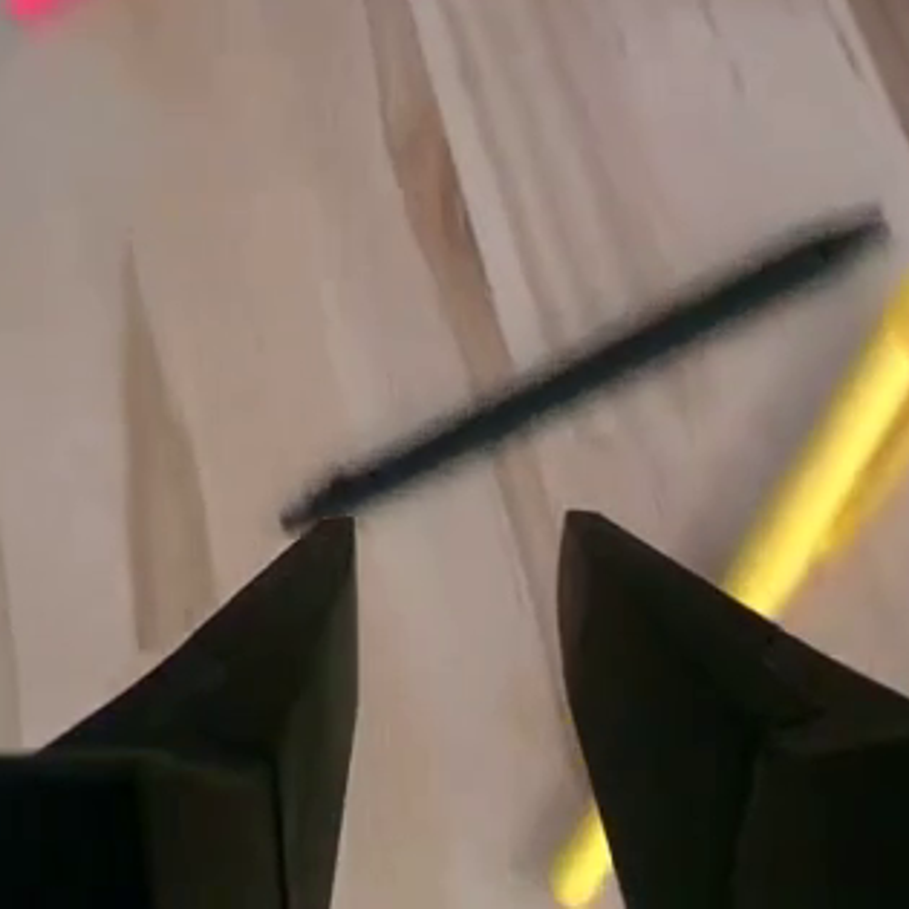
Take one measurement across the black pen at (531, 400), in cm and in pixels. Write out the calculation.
True size ≈ 14.5 cm
Endpoints: (287, 527), (882, 219)
Size in the image = √((882 − 287)² + (527 − 219)²) = 670 px
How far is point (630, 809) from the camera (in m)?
0.08
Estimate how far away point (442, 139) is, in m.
0.23
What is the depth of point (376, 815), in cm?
21.3
